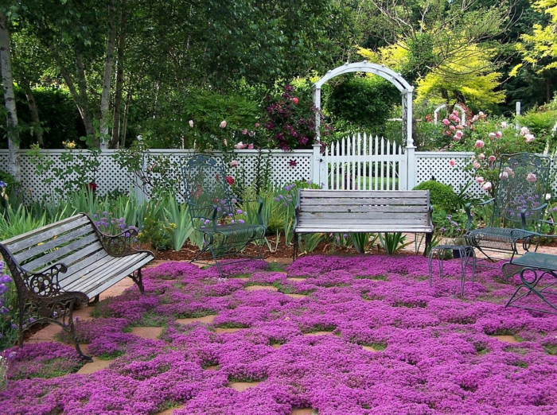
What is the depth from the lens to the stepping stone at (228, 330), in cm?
403.9
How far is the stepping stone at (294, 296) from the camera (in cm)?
491.0
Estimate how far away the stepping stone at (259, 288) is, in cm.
517.6
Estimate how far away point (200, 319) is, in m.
4.281
